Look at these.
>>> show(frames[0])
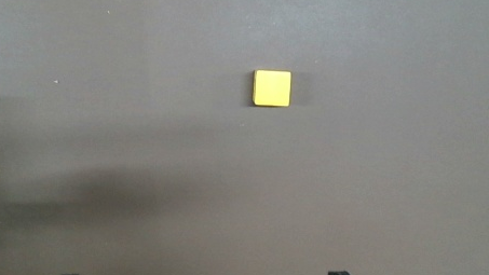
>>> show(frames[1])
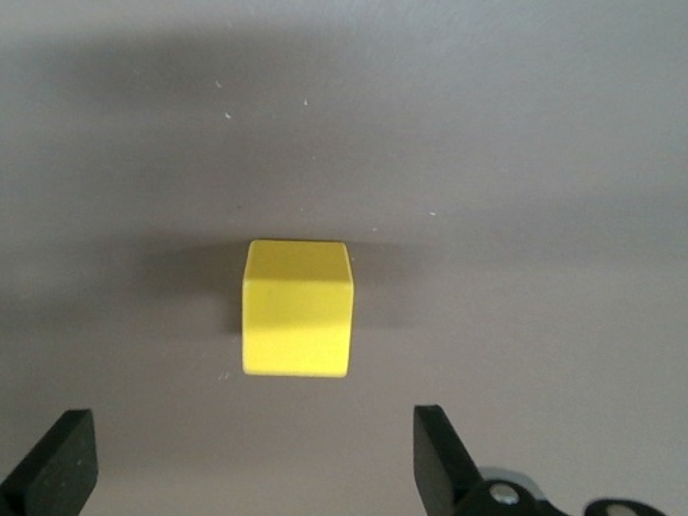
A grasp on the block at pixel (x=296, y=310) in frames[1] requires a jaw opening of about 5.1 centimeters.
